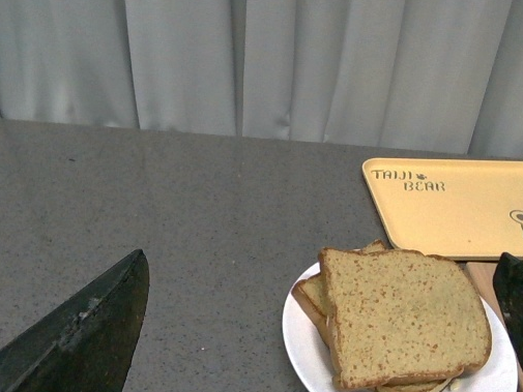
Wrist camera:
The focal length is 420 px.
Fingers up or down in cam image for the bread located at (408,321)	Down
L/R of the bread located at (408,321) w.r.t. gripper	Right
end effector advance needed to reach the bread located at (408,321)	16.1 cm
